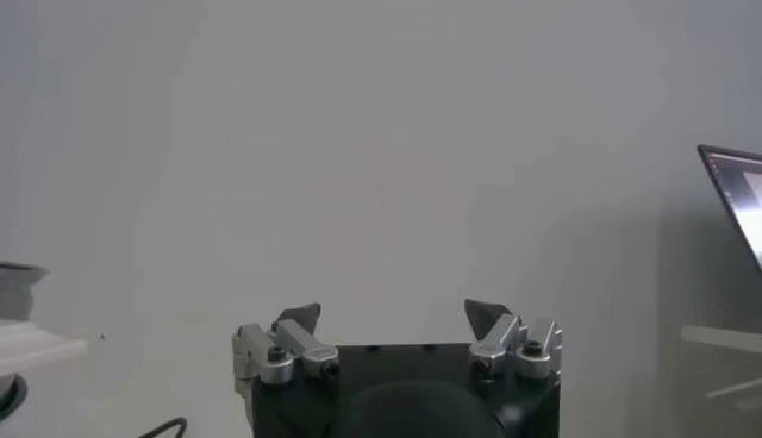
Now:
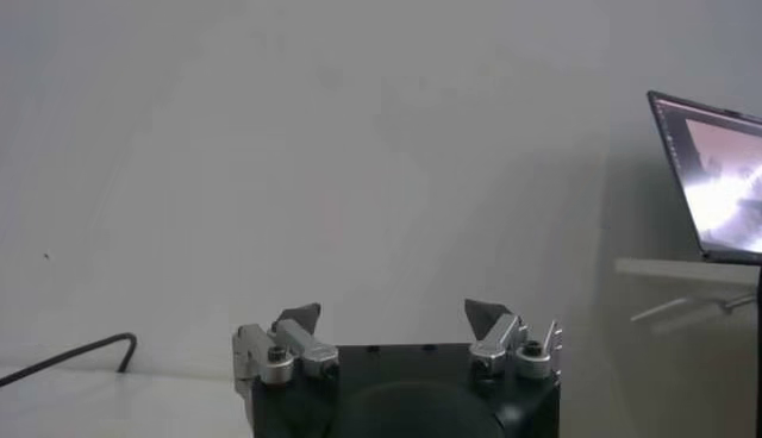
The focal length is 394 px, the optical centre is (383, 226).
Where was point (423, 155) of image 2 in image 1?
[467, 223]
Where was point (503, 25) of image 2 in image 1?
[542, 90]
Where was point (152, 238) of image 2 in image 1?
[202, 315]
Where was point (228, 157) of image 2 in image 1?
[274, 233]
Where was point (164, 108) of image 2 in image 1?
[215, 188]
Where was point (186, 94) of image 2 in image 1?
[235, 173]
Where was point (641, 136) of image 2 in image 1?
[695, 193]
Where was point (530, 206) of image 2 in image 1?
[582, 272]
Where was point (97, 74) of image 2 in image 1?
[154, 158]
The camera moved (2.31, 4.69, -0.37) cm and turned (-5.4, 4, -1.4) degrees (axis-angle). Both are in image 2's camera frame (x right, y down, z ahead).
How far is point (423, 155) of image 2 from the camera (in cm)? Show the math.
Match in image 1: (467, 223)
Lens distortion: small
Corrected for the turn = (467, 223) rotated by (5.4, -4, 1.4) degrees = (439, 188)
Shift in y = 188 − 155 = 33 px
Pixels from centre = 188 − 226 = -38 px
Depth = (focal length × move down − pixels from centre × move ahead) / shift = (394 × 4.69 − (-38) × (-0.37)) / 33 = (1847.86 − 14.06) / 33 = 1833.8 / 33 = 55.6 cm
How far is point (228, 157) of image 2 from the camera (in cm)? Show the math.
Match in image 1: (274, 233)
Lens distortion: small
Corrected for the turn = (274, 233) rotated by (5.4, -4, 1.4) degrees = (244, 192)
Shift in y = 192 − 157 = 35 px
Pixels from centre = 192 − 226 = -34 px
Depth = (focal length × move down − pixels from centre × move ahead) / shift = (394 × 4.69 − (-34) × (-0.37)) / 35 = (1847.86 − 12.58) / 35 = 1835.28 / 35 = 52.4 cm
